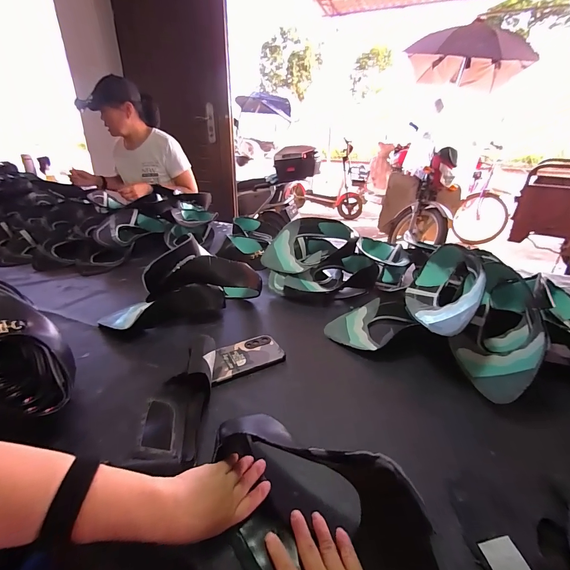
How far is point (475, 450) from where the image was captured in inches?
16.83

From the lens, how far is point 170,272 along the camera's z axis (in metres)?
0.663

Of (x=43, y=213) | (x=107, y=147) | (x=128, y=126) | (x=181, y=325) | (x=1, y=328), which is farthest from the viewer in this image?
(x=107, y=147)

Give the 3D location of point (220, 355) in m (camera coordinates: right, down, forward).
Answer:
(-0.115, 0.126, 0.571)

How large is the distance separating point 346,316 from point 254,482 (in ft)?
1.349

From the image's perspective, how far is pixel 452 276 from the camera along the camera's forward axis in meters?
0.729

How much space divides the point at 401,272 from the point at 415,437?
0.577 m

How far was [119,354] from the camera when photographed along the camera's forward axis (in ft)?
1.939

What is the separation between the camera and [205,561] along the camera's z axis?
317 mm

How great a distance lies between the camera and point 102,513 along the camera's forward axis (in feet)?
0.855

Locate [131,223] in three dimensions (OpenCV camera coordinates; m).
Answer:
(-0.522, -0.208, 1.077)

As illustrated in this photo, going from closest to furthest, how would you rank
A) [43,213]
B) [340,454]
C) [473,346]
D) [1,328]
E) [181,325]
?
[340,454]
[1,328]
[473,346]
[181,325]
[43,213]

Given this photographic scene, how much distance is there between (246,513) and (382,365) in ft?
1.071

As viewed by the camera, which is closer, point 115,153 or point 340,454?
point 340,454

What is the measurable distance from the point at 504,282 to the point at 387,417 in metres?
0.397

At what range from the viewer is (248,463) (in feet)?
1.278

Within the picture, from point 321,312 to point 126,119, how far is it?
1.273 metres

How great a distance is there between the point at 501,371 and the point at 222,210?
2359 millimetres

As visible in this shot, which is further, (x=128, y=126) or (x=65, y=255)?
(x=128, y=126)

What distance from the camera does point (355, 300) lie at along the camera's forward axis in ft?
2.601

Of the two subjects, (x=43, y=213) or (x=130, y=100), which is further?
(x=130, y=100)

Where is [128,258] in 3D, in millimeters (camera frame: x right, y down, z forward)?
(-504, -87, 1019)

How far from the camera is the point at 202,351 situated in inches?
19.76
